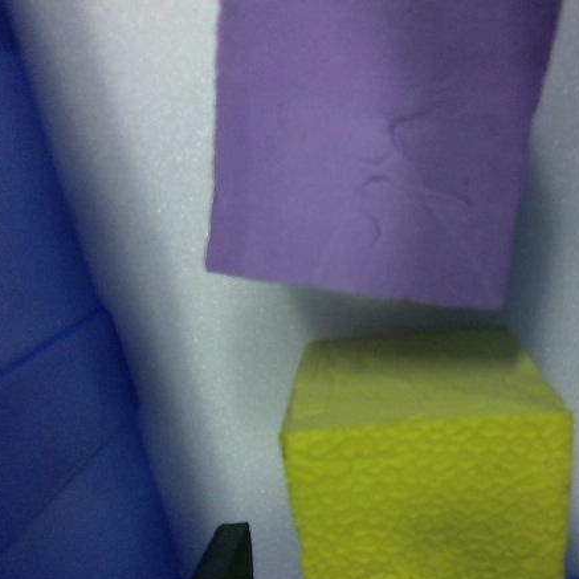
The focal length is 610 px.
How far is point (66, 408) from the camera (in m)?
0.165
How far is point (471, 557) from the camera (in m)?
0.144
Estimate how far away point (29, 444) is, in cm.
14.9
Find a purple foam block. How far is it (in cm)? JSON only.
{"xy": [379, 147], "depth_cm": 11.6}
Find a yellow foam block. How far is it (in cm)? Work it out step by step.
Location: (428, 504)
Opposite edges: (288, 482), (570, 482)
Size in pixels = 570 - 288 = 282 px
True size ≈ 6.4 cm
Depth = focal length * true size / size in pixels = 610 * 6.4 / 282 = 13.8 cm
